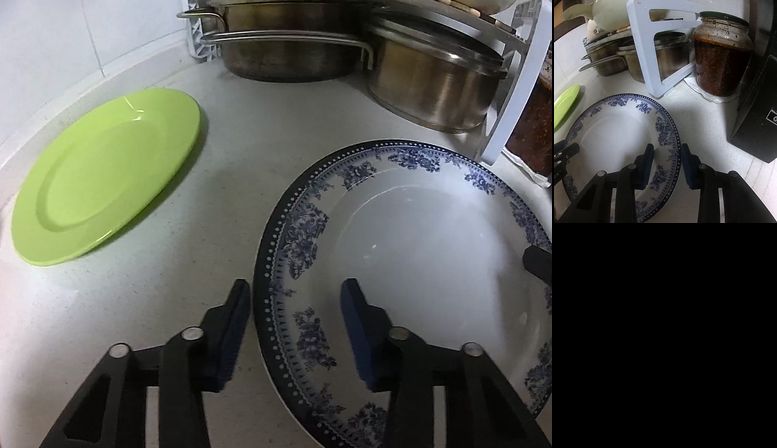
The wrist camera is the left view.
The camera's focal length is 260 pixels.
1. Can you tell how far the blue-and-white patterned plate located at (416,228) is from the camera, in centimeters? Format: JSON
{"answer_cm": 14.2}
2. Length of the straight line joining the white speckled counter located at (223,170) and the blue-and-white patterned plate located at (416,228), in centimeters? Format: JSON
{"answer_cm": 13.9}
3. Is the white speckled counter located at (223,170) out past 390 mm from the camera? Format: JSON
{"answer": false}
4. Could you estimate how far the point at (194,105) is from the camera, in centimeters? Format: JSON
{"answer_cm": 20.4}
